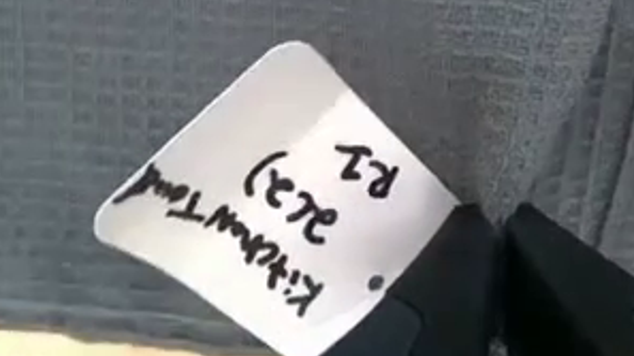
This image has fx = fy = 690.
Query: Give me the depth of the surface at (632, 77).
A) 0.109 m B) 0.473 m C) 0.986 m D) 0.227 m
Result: A
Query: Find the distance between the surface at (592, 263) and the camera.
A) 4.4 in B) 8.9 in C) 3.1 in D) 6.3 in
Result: C
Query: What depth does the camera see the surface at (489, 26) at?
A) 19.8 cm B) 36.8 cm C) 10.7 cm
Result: C
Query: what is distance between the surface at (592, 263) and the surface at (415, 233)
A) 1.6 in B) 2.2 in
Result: A
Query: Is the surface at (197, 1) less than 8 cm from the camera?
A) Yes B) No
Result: B
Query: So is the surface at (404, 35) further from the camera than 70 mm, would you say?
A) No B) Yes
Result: B
